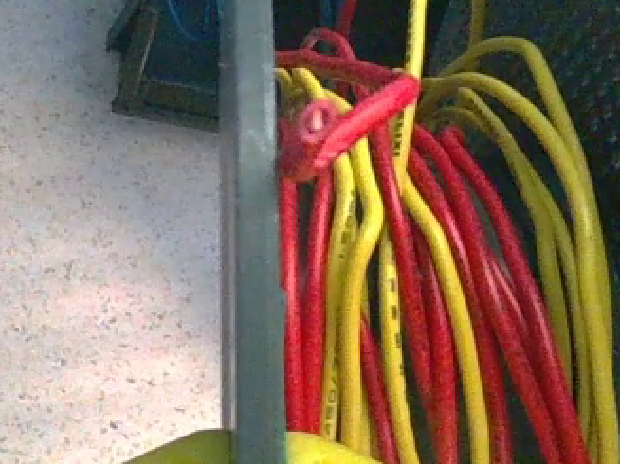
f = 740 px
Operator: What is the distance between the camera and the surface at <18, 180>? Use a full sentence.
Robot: In camera coordinates, the surface at <18, 180> has a depth of 0.407 meters.
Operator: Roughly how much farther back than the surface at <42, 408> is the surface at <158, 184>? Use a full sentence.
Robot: In this image, the surface at <158, 184> is behind the surface at <42, 408> by roughly 0.067 meters.
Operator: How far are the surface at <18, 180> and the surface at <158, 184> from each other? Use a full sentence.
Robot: The actual distance between the surface at <18, 180> and the surface at <158, 184> is close to 0.085 meters.
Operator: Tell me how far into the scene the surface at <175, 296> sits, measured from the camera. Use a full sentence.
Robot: The range from the camera to the surface at <175, 296> is 0.442 meters.
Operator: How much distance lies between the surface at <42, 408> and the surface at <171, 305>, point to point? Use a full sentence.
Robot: The Euclidean distance from the surface at <42, 408> to the surface at <171, 305> measures 0.094 meters.
